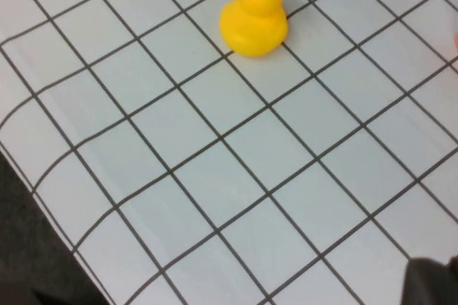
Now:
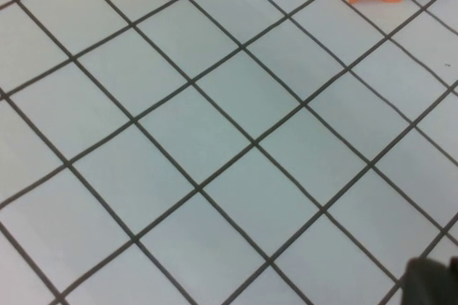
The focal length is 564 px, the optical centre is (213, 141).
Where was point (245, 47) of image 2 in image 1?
[366, 125]
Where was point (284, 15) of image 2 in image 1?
[403, 93]
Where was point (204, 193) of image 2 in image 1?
[325, 260]
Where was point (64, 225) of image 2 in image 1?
[215, 282]
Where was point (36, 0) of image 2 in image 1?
[192, 86]
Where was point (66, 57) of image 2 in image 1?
[215, 137]
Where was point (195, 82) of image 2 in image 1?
[320, 159]
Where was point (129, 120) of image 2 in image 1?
[265, 193]
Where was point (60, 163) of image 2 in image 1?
[211, 230]
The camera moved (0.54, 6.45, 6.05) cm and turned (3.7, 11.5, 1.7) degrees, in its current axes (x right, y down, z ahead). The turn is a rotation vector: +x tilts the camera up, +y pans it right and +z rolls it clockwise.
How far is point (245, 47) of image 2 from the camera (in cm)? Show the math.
In image 1: (366, 125)
Lens distortion: small
With the camera's turn undone = (366, 125) rotated by (-3.7, -11.5, -1.7) degrees = (249, 159)
Shift in y = 159 − 47 = 112 px
Pixels from centre = 159 − 141 = 18 px
Depth = (focal length × move down − pixels from centre × move ahead) / shift = (564 × 6.45 − 18 × 6.05) / 112 = (3637.8 − 108.9) / 112 = 3528.9 / 112 = 31.5 cm
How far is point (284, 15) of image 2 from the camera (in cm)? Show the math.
In image 1: (403, 93)
Lens distortion: small
With the camera's turn undone = (403, 93) rotated by (-3.7, -11.5, -1.7) degrees = (282, 127)
Shift in y = 127 − 15 = 112 px
Pixels from centre = 127 − 141 = -14 px
Depth = (focal length × move down − pixels from centre × move ahead) / shift = (564 × 6.45 − (-14) × 6.05) / 112 = (3637.8 − (-84.7)) / 112 = 3722.5 / 112 = 33.2 cm
